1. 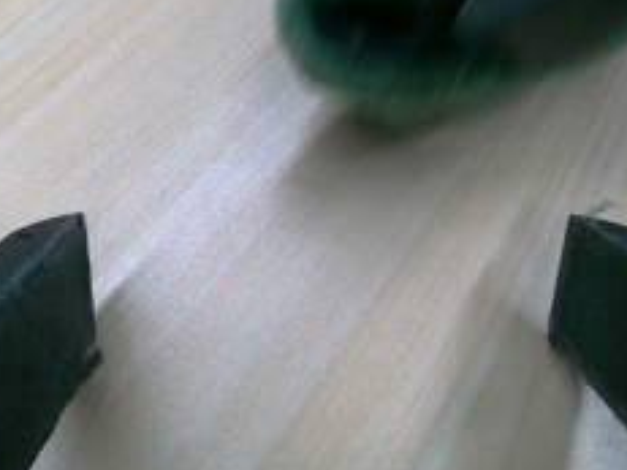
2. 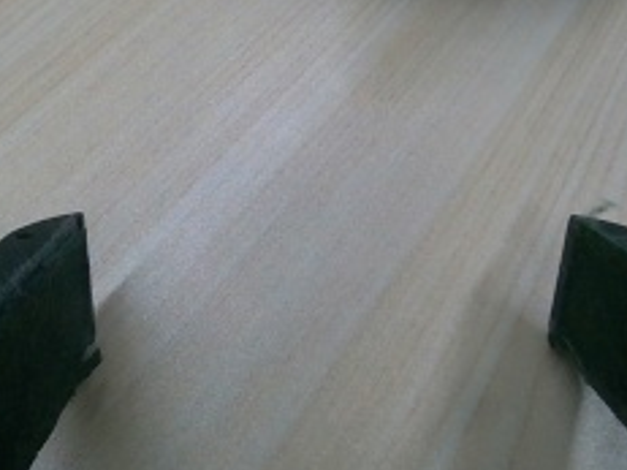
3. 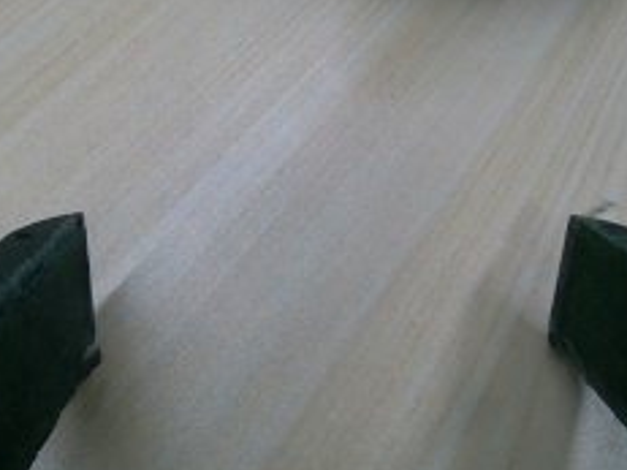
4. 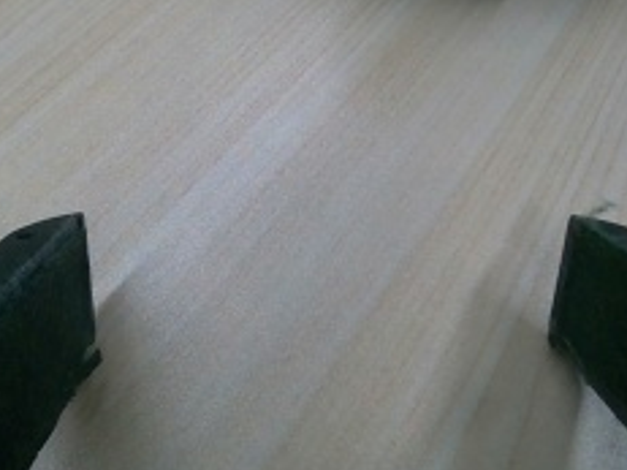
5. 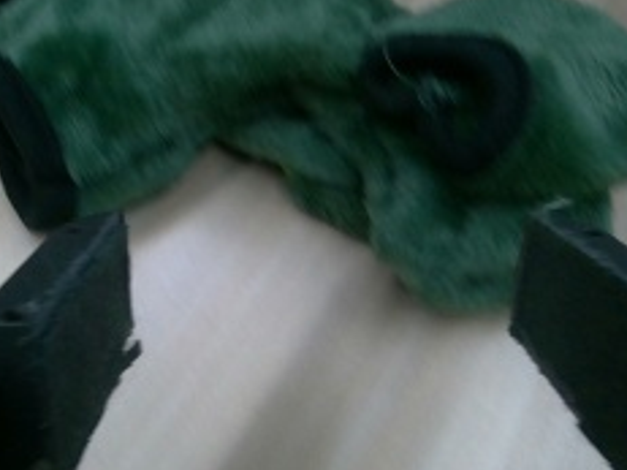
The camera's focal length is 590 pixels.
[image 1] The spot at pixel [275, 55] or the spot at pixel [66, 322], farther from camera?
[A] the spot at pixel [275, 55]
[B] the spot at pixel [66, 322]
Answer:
[A]
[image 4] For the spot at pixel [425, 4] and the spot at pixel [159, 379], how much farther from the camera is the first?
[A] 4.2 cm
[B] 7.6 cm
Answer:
[A]
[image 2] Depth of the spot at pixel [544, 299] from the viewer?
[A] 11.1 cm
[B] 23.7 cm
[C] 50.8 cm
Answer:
[A]
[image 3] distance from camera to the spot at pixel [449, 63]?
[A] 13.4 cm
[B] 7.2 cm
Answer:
[A]
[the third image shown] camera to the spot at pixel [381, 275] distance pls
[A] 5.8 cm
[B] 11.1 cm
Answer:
[B]
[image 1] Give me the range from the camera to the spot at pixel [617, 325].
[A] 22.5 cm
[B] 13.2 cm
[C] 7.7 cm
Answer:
[C]
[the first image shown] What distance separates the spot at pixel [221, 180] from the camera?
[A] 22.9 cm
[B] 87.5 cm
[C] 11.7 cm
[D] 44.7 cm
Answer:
[C]
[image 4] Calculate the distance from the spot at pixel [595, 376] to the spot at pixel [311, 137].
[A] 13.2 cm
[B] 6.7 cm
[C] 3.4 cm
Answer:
[B]
